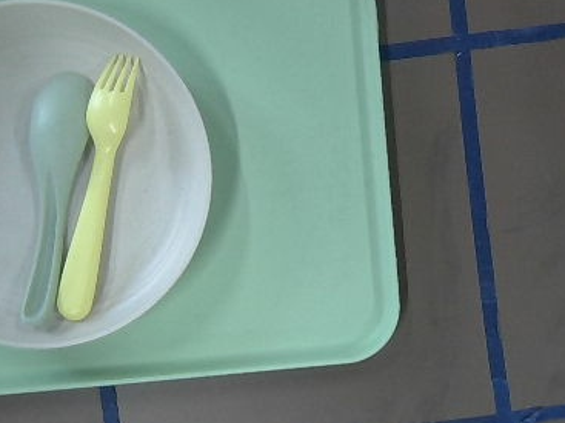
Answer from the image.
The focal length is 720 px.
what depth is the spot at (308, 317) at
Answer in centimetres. 44 cm
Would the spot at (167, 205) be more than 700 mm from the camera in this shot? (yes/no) no
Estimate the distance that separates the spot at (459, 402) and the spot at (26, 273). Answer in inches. 11 in
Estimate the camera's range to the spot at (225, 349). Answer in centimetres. 45 cm
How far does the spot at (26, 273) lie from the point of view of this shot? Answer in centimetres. 46 cm
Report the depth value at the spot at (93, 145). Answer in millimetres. 455 mm
